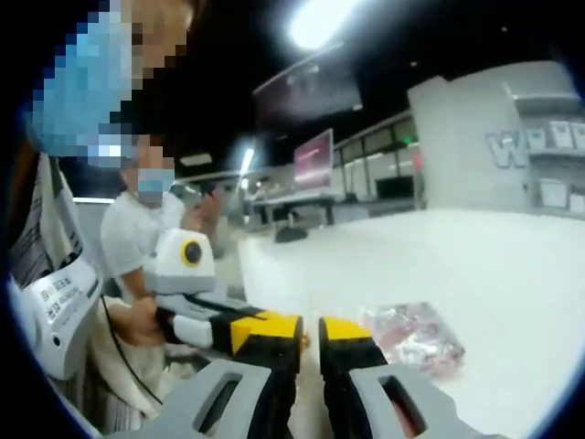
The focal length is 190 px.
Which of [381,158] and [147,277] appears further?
[381,158]

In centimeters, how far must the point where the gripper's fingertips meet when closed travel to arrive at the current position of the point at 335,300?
9.7

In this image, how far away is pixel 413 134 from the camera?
10.506 feet

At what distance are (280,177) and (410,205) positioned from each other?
10.557 feet

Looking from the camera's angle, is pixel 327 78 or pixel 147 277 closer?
pixel 147 277

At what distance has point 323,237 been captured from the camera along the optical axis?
0.582 m

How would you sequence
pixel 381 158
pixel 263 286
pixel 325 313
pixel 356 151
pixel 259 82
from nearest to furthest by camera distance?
1. pixel 325 313
2. pixel 263 286
3. pixel 259 82
4. pixel 381 158
5. pixel 356 151

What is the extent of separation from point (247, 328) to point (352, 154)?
5.237 m

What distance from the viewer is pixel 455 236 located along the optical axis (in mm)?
391

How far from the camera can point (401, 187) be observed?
3030 mm

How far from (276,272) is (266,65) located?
9.705 feet

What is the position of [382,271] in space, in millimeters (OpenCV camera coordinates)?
(123, 70, 280)

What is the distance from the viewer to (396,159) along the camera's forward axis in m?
3.748

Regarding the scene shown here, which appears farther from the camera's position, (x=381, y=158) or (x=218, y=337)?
(x=381, y=158)

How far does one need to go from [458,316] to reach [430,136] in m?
3.473

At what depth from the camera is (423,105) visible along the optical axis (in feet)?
7.874

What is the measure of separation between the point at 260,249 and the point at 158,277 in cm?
38.4

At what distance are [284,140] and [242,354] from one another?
0.928m

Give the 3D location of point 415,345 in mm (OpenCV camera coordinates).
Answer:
(91, 96, 115)

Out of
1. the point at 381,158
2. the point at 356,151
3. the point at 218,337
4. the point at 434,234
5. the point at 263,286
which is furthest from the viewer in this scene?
the point at 356,151

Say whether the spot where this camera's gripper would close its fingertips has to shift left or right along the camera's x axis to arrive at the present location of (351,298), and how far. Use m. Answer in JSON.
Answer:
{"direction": "right", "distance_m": 0.045}

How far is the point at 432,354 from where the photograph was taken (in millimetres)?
99

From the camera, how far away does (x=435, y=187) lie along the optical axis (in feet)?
8.540

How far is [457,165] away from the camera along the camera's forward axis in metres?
2.196

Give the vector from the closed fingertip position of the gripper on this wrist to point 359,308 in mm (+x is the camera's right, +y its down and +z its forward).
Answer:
(49, 34, 63)

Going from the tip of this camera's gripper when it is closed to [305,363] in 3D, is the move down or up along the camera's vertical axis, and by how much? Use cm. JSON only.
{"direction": "down", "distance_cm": 4.9}

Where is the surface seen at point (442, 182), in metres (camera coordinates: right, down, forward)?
(2.248, -0.714, 2.475)
